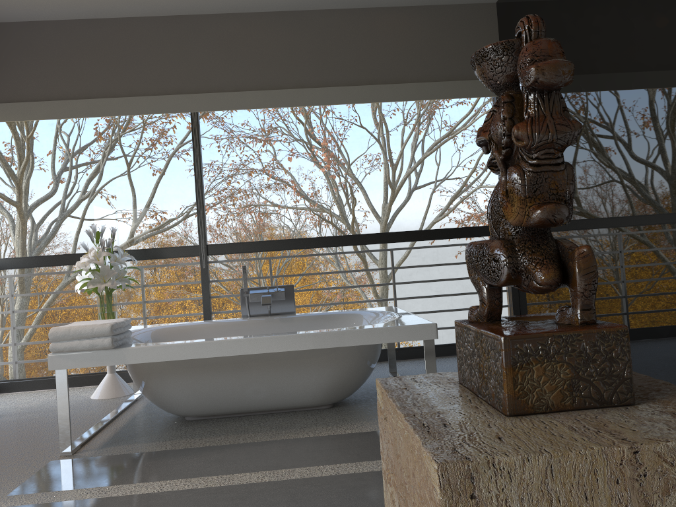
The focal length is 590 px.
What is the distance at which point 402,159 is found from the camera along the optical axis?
17725 mm

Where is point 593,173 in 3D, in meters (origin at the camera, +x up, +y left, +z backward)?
(0.46, -1.58, -3.62)

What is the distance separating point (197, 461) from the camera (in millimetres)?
2651

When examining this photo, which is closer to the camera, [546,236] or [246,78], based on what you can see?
[546,236]

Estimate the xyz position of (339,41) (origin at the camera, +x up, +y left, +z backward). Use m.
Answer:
(1.75, -0.01, -4.95)

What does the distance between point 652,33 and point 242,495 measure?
290 centimetres

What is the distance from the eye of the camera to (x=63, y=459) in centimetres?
281

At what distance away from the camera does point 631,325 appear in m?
3.33

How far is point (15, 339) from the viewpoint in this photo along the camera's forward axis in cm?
879

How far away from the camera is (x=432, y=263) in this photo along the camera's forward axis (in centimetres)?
676

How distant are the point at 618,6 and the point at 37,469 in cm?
380

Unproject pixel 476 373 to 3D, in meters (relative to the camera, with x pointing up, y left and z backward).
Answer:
(-0.13, -0.14, -0.60)

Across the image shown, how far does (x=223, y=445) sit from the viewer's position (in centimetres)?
285

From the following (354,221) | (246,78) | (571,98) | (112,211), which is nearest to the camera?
(571,98)

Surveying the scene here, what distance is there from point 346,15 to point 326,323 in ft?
8.68

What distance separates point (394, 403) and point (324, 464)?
2031 millimetres

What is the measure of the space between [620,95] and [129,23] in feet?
12.4

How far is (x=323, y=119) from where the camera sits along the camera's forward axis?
22.9ft

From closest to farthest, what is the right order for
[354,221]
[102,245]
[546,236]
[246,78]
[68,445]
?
[546,236]
[68,445]
[102,245]
[246,78]
[354,221]

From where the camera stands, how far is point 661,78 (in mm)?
2915

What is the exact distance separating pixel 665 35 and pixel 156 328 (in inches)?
135

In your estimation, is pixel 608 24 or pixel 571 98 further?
pixel 571 98

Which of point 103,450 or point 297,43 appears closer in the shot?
point 103,450
